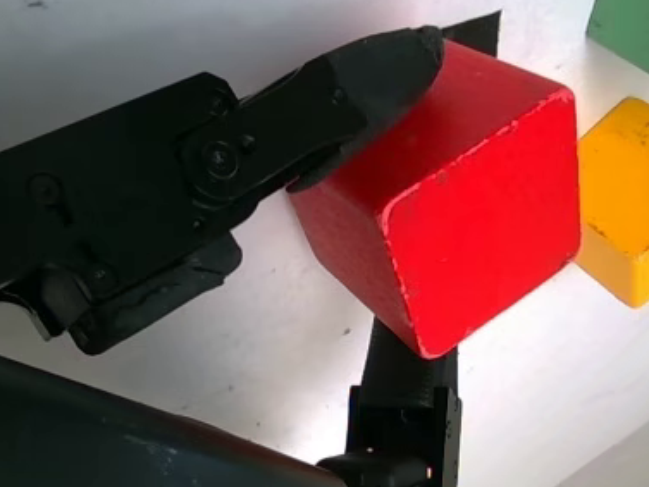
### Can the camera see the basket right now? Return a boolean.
False

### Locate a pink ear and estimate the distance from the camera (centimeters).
Pink ear not visible

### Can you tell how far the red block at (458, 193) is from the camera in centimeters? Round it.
12

